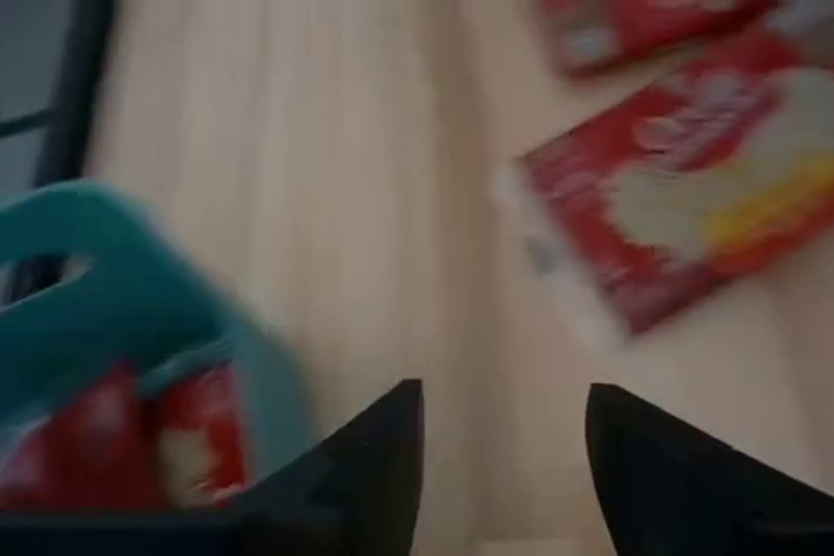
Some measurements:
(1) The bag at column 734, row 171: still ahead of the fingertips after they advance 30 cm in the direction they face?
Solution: no
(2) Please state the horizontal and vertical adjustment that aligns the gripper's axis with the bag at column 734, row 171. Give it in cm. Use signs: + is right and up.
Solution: 10.7, 3.1
